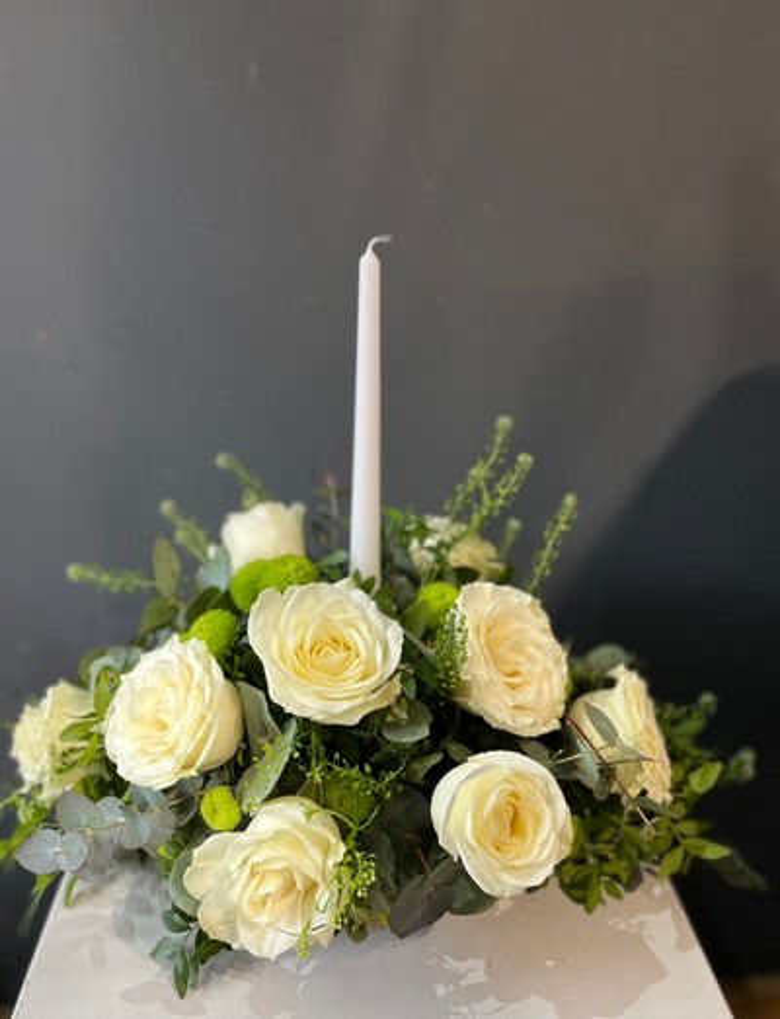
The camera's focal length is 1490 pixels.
How far is the white rose at <270, 879> from me, looking through this camera? Tell me briefly. 34.0 inches from the camera.
Calculate the distance from the white rose at <270, 879> to the leaf at <266, 770>. Tell me briefly. Somewhere around 2.5 inches.
How long is the white taper candle at <369, 420>, as best you can tell? Answer in a sentence. I'd say 8.6 inches.
Let me know whether the white rose at <270, 879> exceeds 3 inches in width. yep
Work out how far the white taper candle at <369, 420> is from the camera's viewpoint. Tell me briefly. 37.5 inches or so.
Measure longest side of the green chrysanthemum at <270, 578>. Answer in a sentence. That's around 2.2 inches.
How big is the leaf at <266, 770> along its longest side? Answer in a sentence. It's 2.4 inches long.
